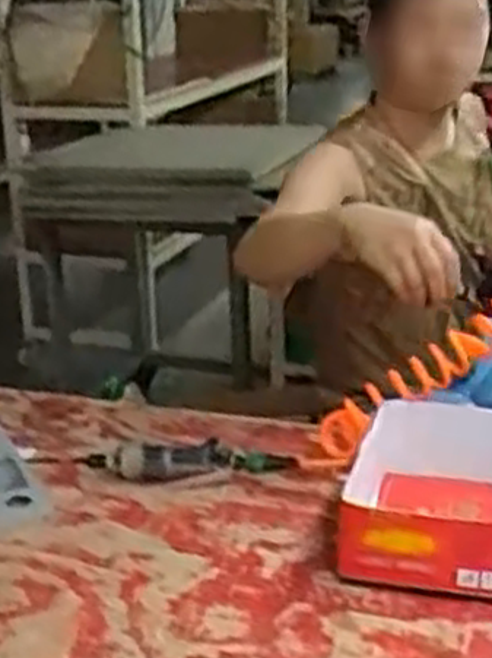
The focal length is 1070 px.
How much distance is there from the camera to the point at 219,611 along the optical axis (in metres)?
1.02

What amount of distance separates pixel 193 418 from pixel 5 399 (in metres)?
0.29

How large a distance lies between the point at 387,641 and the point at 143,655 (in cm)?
22.3

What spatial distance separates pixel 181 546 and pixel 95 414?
396 millimetres

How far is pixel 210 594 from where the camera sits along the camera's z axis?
1.06 m

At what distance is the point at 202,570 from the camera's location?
43.73 inches

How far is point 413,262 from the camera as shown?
1.24 meters

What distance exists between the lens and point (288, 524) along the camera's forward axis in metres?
1.19

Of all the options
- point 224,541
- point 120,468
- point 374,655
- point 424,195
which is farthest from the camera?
point 424,195

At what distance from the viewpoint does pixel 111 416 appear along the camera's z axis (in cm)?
149.2

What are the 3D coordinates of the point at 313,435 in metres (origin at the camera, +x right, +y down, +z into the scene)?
(0.086, 0.138, 1.389)

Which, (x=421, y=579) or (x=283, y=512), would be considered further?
(x=283, y=512)

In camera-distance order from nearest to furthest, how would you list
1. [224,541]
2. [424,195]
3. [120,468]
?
[224,541] → [120,468] → [424,195]

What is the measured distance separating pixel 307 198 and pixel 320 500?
2.665 feet

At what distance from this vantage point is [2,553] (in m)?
1.15

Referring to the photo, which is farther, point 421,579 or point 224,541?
point 224,541

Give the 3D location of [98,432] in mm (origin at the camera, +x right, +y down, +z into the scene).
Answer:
(-203, 142, 1464)

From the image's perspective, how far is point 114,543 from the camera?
1150mm

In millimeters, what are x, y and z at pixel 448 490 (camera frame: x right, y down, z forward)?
(233, 187, 1243)

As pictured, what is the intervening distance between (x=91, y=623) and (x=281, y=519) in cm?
27.4

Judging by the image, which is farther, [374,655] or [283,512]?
[283,512]

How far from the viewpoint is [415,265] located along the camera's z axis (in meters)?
1.24

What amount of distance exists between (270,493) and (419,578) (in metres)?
0.27
